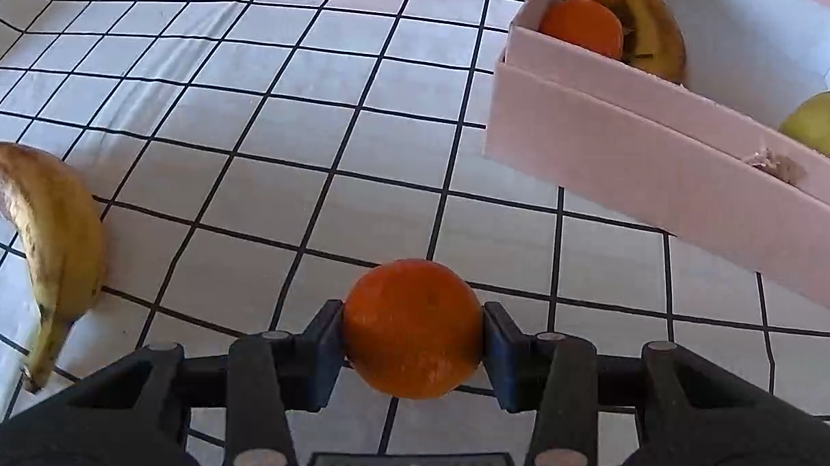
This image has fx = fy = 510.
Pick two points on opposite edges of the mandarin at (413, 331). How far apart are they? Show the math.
Actual size ≈ 3.5 cm
Endpoints: (413, 259), (413, 398)
Size in the image = 398 − 259 = 139 px
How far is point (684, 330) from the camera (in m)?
0.17
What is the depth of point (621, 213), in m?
0.20
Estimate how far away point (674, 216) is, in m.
0.19
